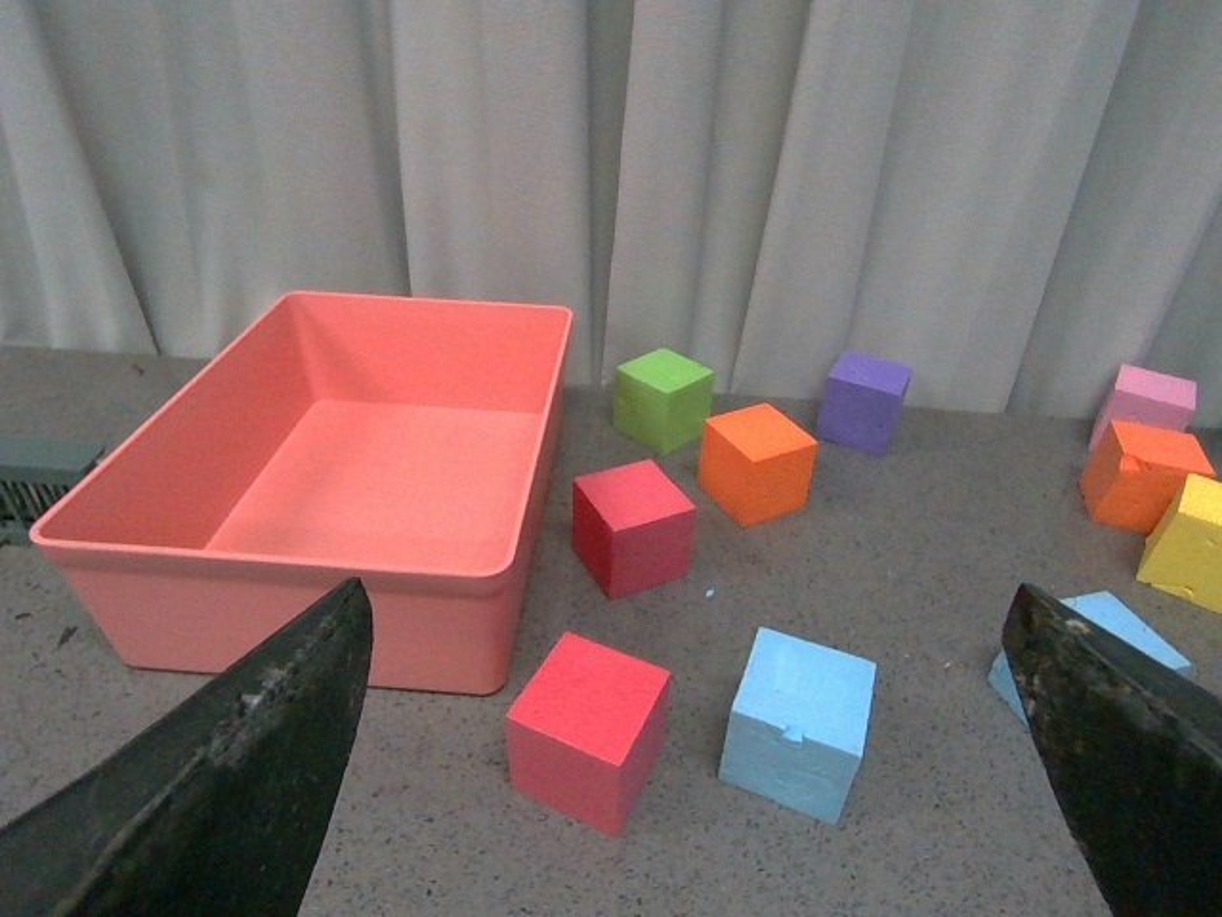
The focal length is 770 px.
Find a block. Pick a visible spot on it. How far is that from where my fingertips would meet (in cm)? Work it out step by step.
Where the fingertips would meet: pixel (686, 607), depth ≈ 10.2 cm
Block: pixel (587, 717), depth ≈ 34.8 cm
Ahead = object depth − fingertip depth = 34.8 − 10.2 = 24.6 cm
Right of the fingertips ≈ -2.1 cm
Down from the fingertips ≈ 9.5 cm
Straight-line distance = √(ahead² + right² + down²) = √(24.6² + (-2.1)² + 9.5²) = 26.5 cm
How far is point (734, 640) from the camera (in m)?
0.472
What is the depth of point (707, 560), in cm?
53.3
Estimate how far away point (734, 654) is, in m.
0.462
